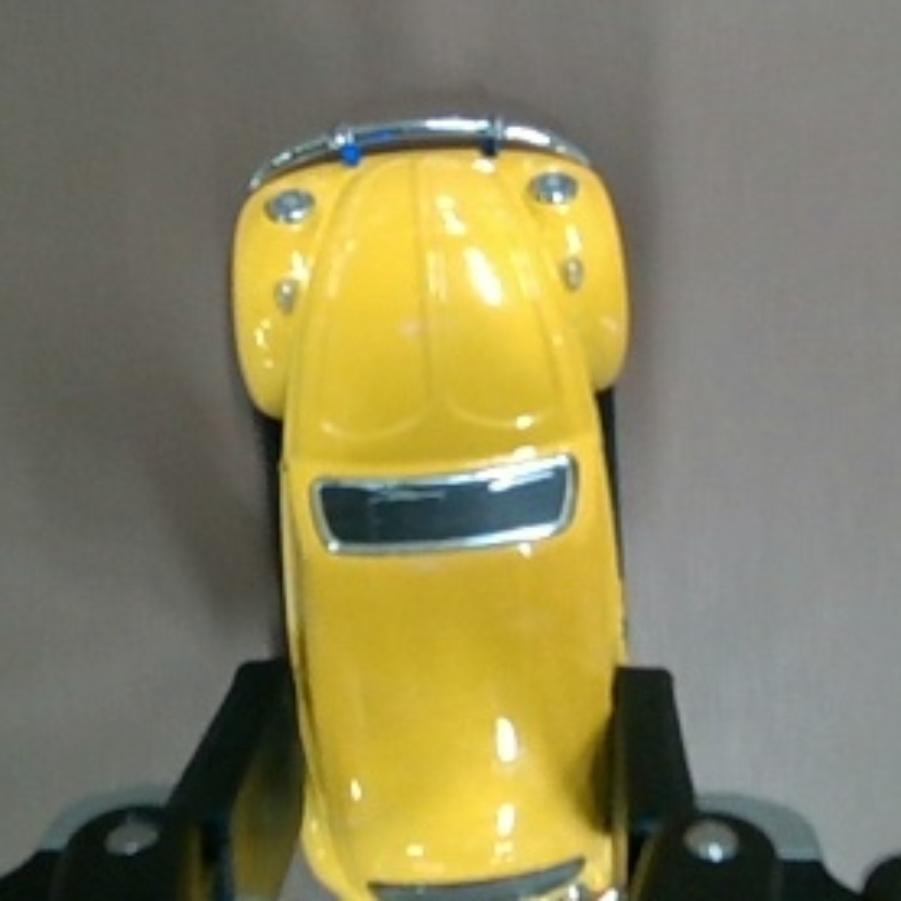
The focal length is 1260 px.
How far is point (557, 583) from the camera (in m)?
0.14
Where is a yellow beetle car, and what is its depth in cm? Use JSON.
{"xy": [430, 300], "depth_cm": 13.6}
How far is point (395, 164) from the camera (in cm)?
14.0
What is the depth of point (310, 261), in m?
0.14
